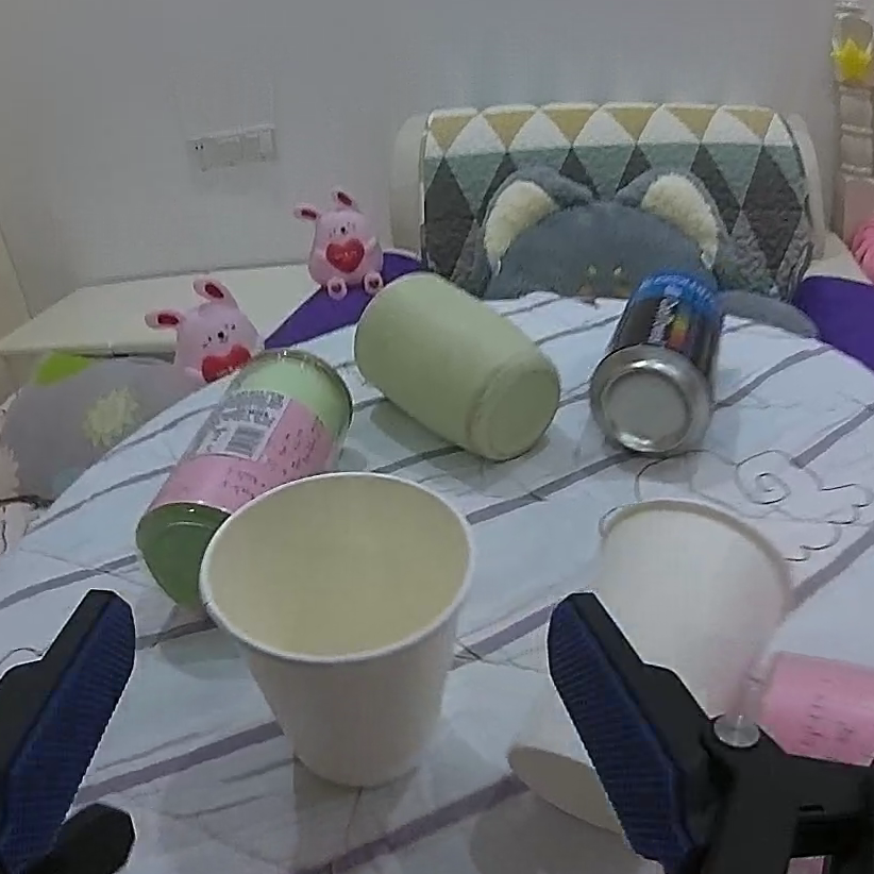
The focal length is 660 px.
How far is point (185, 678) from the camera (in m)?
0.246
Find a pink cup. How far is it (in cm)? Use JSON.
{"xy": [825, 708], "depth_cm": 12.3}
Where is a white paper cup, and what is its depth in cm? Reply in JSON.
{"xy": [335, 578], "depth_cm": 20.3}
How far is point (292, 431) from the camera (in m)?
0.291
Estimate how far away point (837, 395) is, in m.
0.310
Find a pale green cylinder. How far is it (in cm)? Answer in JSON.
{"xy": [441, 353], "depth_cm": 32.9}
